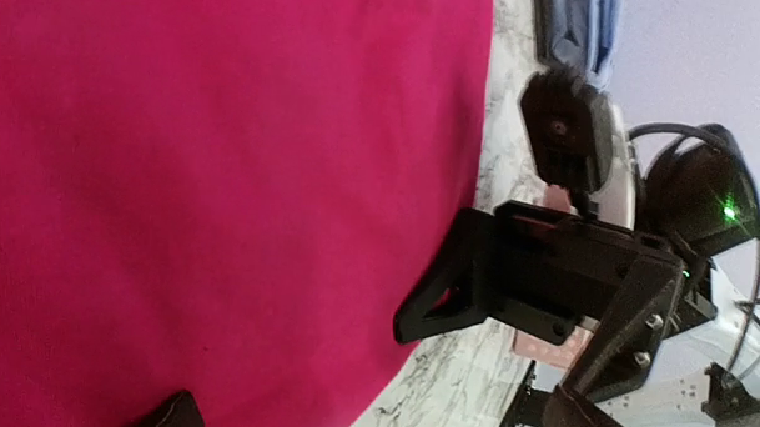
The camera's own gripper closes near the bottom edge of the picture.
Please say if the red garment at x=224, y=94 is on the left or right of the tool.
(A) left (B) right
A
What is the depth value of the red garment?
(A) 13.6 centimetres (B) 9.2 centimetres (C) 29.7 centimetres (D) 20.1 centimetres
B
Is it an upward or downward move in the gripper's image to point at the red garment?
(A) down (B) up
B
